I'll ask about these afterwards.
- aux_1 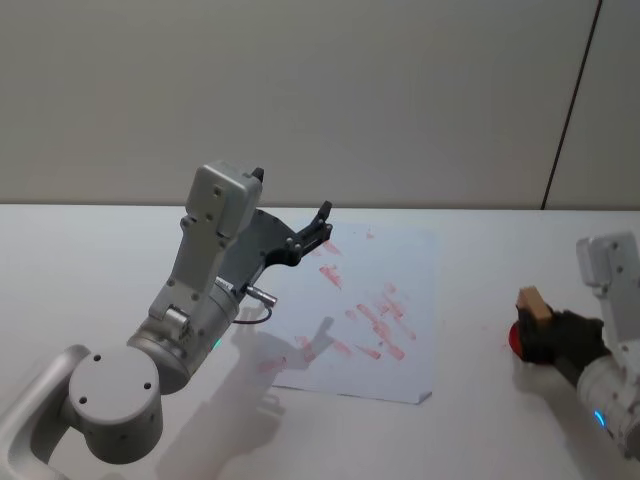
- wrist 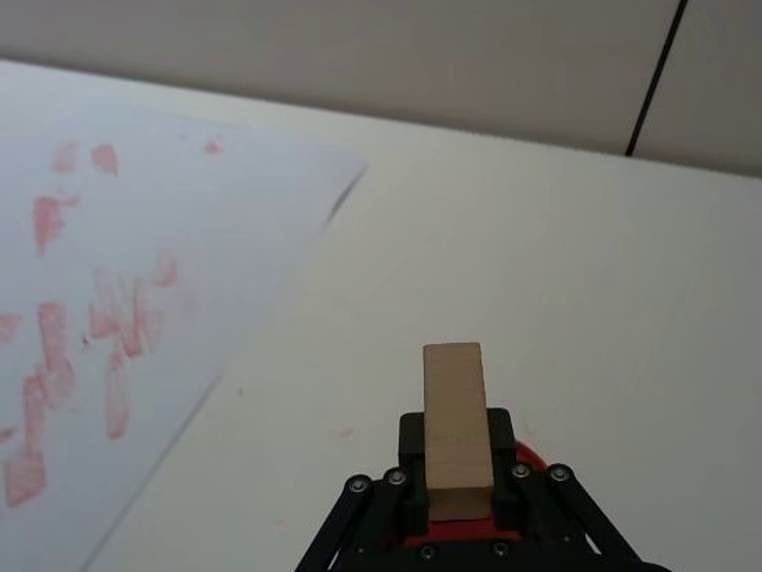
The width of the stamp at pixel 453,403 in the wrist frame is 1.9 cm.
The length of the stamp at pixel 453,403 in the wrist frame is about 5.2 cm.
